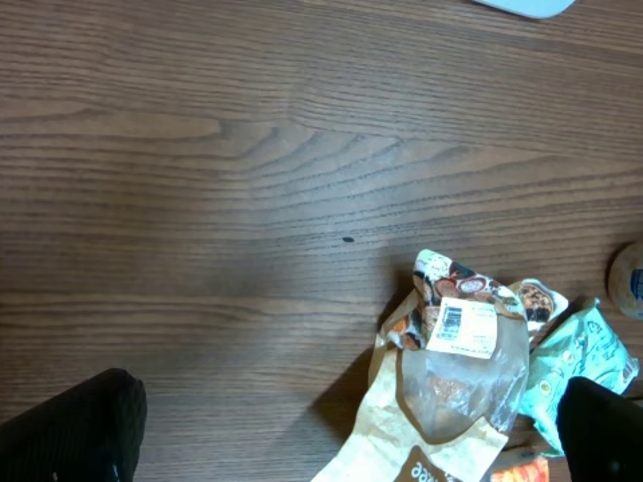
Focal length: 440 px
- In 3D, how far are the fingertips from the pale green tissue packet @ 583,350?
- It measures 321 mm.
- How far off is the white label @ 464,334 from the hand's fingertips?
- It's 214 mm.
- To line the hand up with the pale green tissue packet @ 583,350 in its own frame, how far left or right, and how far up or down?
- Move 189 mm right and 159 mm down.
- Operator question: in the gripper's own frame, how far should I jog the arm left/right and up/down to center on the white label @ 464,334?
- Shift 78 mm right and 112 mm down.
